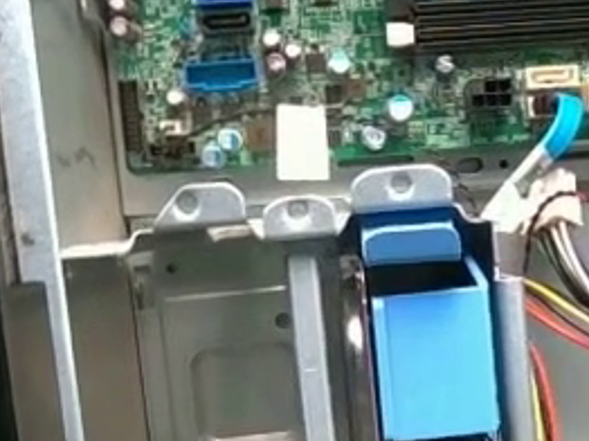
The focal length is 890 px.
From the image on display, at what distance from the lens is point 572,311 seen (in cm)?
25.4

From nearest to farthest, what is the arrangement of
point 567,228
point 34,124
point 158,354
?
point 34,124 → point 567,228 → point 158,354

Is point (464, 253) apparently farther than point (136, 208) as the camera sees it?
No

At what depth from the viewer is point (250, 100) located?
0.302 meters

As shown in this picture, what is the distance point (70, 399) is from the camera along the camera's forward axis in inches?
5.92

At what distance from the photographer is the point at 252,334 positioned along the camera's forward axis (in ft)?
1.048

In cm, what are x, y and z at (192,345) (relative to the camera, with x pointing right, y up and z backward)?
(-3.5, -4.4, -32.1)

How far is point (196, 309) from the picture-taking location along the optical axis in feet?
1.051

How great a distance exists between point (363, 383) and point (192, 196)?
46 mm

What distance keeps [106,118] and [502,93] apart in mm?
128

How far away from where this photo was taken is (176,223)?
15.9cm

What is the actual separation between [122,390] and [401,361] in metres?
0.152

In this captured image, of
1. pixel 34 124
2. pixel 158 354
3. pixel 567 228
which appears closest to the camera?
pixel 34 124

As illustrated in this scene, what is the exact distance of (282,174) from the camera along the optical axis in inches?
9.65

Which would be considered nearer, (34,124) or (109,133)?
(34,124)

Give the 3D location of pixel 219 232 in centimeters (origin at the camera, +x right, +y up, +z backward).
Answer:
(-1.6, -0.3, -20.5)

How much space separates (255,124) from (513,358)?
0.157 metres

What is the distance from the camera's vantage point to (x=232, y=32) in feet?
0.975

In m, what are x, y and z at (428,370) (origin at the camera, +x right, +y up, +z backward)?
(0.024, -0.027, -0.157)

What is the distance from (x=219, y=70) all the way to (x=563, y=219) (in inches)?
4.87

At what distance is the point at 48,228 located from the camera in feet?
0.492

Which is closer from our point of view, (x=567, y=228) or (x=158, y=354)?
(x=567, y=228)

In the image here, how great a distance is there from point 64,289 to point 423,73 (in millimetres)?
179
